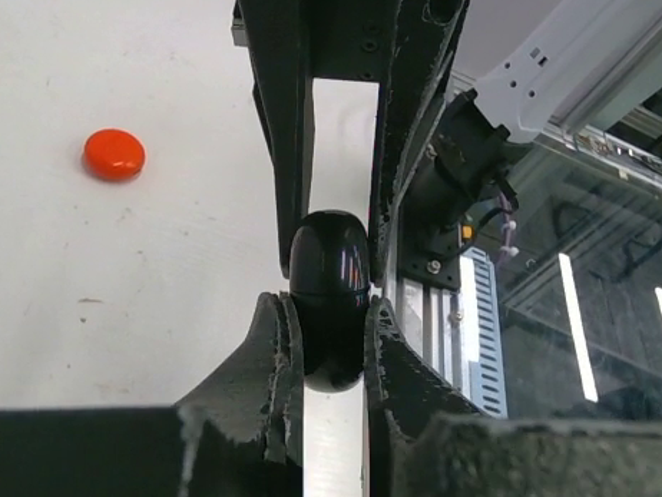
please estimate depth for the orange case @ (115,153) ~47.0 cm
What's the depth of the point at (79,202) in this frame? ~45.1 cm
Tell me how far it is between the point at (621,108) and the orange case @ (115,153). ~77.0 cm
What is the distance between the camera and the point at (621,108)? ~87.4 cm
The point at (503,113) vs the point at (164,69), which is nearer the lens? the point at (503,113)
